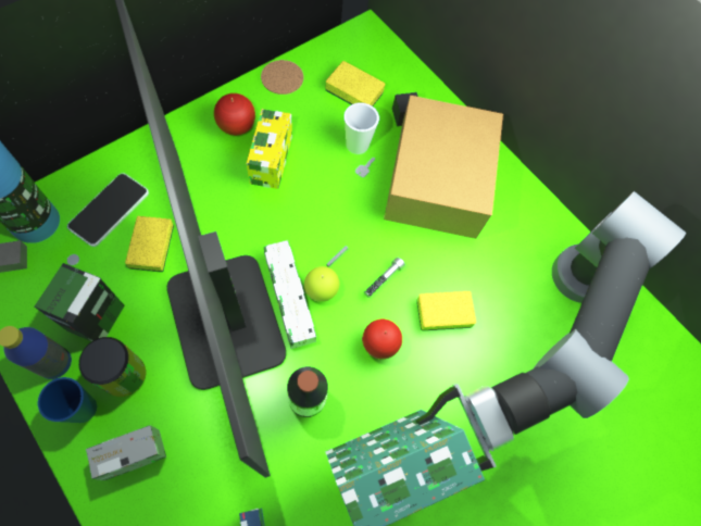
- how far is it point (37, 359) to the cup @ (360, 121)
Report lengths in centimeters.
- 71.9 centimetres
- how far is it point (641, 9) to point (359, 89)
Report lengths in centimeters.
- 54.3 centimetres
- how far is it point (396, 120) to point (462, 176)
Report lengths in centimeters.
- 23.5 centimetres
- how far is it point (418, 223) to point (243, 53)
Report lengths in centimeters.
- 63.7 centimetres
